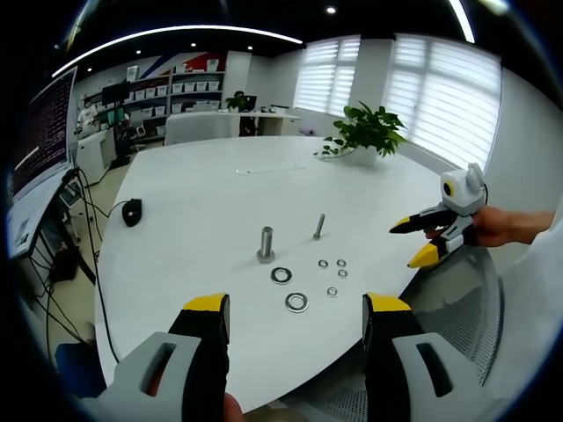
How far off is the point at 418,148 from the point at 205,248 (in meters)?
2.876

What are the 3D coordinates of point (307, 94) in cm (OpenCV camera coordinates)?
(38.1, -263.7, 343.1)

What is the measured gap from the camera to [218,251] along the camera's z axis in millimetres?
332

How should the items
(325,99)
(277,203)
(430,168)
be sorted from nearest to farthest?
1. (277,203)
2. (430,168)
3. (325,99)

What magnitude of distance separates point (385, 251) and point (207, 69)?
4807 millimetres

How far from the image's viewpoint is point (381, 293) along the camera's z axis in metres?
0.298

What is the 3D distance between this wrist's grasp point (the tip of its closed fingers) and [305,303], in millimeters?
175

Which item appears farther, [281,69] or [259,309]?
[281,69]

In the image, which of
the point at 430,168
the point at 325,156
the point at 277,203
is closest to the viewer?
the point at 277,203

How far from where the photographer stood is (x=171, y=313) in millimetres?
209

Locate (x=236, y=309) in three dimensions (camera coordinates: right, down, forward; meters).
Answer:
(-0.080, 0.138, 0.244)

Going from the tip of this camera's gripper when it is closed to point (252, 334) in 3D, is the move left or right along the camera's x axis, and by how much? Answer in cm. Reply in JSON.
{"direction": "left", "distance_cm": 5.6}

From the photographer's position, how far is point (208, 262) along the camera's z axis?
0.305 metres

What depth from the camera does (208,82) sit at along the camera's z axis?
10.444 ft

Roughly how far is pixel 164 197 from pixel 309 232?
0.413 meters

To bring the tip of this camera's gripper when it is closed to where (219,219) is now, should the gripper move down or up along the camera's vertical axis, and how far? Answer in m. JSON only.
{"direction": "up", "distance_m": 0.050}

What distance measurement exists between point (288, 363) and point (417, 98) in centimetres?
311.9

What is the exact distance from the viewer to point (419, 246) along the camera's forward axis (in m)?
0.430

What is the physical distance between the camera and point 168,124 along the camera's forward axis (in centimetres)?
84.4

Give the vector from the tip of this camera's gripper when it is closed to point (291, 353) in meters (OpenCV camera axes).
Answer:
(-0.001, 0.126, 0.084)

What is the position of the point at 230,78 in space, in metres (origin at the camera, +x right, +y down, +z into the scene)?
(-1.399, -3.252, 3.386)

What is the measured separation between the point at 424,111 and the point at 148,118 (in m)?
5.167

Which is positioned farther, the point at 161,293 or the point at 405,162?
the point at 405,162

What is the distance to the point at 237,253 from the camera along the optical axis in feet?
1.102

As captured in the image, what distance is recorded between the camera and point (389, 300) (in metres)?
0.089

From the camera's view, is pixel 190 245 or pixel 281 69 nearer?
pixel 190 245

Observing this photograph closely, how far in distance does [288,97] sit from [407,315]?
15.759ft
